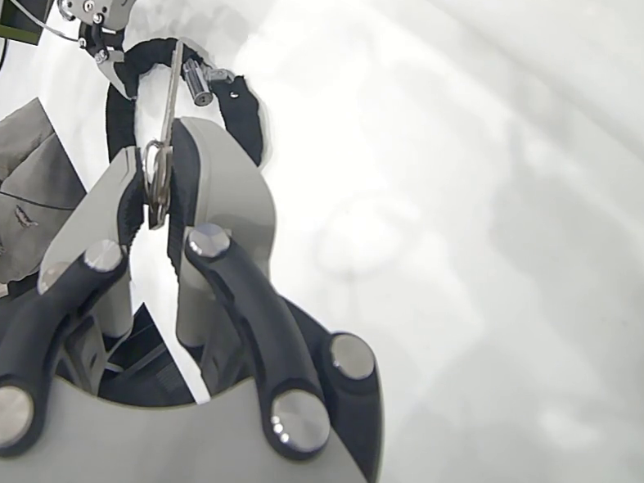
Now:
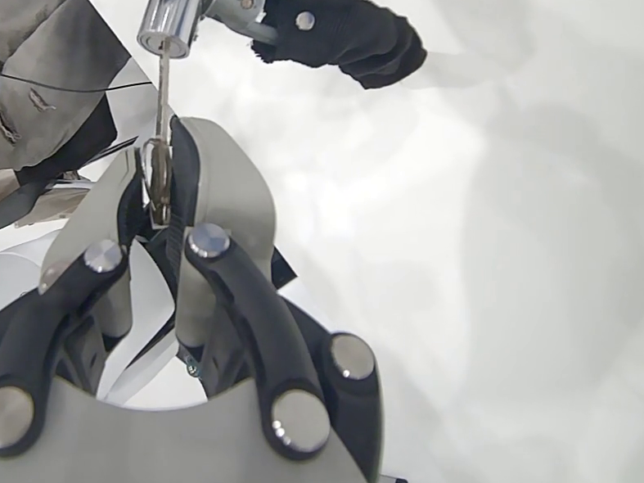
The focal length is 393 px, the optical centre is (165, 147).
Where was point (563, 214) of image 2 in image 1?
[411, 342]
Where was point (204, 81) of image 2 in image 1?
hidden
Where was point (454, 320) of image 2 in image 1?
hidden
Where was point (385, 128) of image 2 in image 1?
hidden
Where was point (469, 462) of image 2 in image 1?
out of view
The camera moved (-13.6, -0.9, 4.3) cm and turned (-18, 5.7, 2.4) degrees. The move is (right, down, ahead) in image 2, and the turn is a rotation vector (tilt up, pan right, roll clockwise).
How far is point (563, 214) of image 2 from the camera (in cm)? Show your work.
Match in image 1: (411, 342)
Lens distortion: too large to triangulate
Estimated depth: about 24.8 cm
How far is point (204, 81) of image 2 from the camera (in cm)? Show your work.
Match in image 1: hidden, so can't triangulate
Estimated depth: about 43.0 cm
